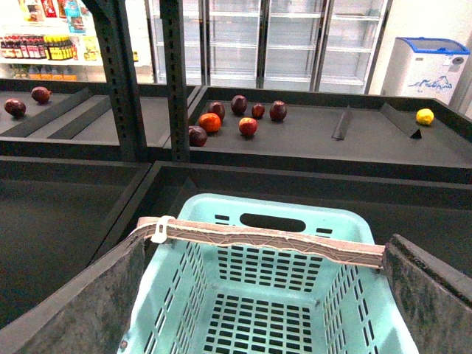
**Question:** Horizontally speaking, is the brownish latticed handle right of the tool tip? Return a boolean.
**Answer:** true

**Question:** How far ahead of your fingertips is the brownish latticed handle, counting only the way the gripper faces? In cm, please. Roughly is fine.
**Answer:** 13

